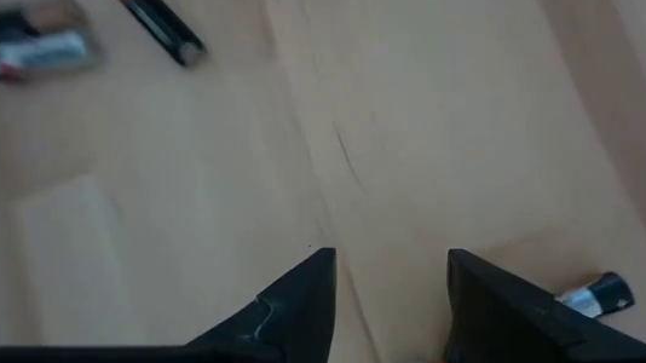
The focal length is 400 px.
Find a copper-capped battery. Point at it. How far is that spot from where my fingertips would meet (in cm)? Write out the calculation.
Where the fingertips would meet: at (390, 263), depth ~ 10.9 cm
Copper-capped battery: at (160, 19), depth ~ 15.9 cm
Ahead = object depth - fingertip depth = 15.9 - 10.9 = 5.0 cm
Right of the fingertips ~ -8.9 cm
Down from the fingertips ~ -9.0 cm
Distance = sqrt(ahead**2 + right**2 + down**2) = sqrt(5.0**2 + (-8.9)**2 + (-9.0)**2) = 13.6 cm
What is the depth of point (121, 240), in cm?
16.6
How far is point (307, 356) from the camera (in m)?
0.071
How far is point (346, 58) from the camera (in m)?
0.164
